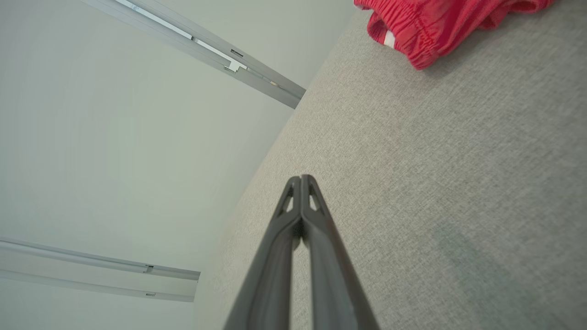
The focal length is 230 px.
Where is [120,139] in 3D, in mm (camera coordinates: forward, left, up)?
(694, 547, 80)

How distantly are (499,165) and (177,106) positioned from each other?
2.453 ft

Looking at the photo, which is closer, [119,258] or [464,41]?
[464,41]

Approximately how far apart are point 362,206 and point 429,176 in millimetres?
57

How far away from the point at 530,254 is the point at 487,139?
6.3cm

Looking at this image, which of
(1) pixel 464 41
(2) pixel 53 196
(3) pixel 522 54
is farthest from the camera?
(2) pixel 53 196

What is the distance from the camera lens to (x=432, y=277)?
131mm

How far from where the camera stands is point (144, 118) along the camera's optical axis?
67.5cm

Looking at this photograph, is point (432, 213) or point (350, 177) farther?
point (350, 177)

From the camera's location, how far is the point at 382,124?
7.85 inches

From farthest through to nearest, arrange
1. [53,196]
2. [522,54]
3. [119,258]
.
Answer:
[119,258] > [53,196] > [522,54]

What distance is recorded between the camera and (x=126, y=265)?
3.292ft

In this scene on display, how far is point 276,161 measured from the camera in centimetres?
38.6

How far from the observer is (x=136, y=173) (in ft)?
2.53

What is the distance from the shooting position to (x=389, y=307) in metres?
0.15

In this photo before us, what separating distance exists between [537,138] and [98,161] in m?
0.98

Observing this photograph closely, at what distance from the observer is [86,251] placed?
0.91 metres

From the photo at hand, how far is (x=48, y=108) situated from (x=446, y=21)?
0.92 meters

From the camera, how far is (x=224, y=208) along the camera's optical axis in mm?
943

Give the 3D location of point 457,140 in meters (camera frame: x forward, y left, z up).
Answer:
(0.142, -0.103, 0.016)

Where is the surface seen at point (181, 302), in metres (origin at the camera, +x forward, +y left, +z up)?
(1.021, 0.522, -0.632)

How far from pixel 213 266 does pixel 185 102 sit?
0.47 m

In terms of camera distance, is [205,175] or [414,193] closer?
[414,193]
